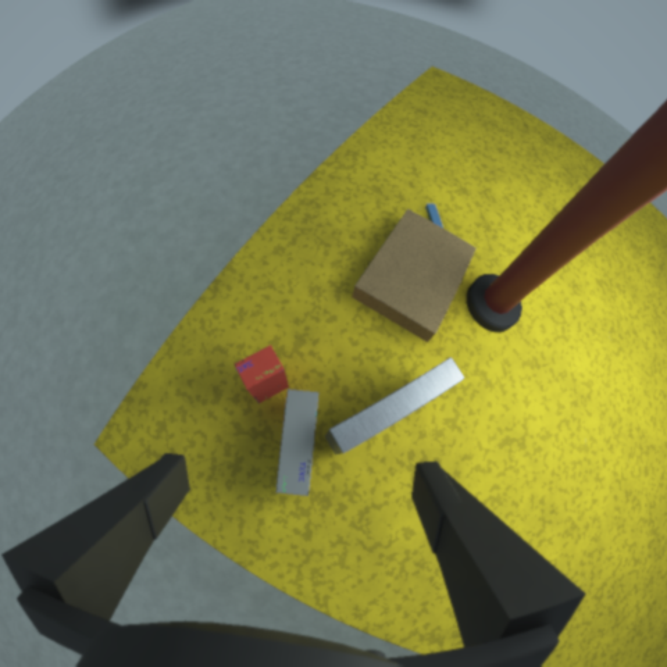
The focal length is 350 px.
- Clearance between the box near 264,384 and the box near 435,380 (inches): 2.9
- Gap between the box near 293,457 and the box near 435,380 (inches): 0.5
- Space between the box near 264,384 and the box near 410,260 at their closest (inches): 5.5
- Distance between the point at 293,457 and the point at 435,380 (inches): 6.3
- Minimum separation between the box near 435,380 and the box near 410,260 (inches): 2.0
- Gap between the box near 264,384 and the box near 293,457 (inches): 0.6
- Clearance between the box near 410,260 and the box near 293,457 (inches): 5.8
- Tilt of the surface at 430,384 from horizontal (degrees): 0
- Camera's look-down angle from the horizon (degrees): 69
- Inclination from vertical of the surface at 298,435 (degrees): 90
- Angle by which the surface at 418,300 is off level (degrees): 0
